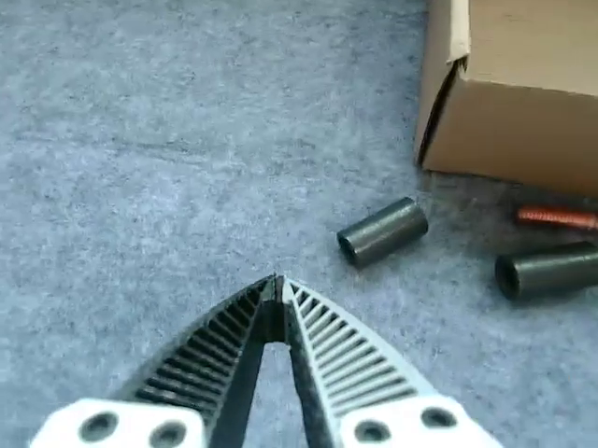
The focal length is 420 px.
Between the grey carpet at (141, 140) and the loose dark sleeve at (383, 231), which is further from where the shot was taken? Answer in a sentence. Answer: That would be the grey carpet.
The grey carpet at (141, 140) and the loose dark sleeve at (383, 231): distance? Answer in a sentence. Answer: The distance is about 0.131 m.
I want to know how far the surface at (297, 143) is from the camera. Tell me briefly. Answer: Somewhere near 0.206 m.
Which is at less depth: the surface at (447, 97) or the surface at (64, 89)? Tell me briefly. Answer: The surface at (447, 97).
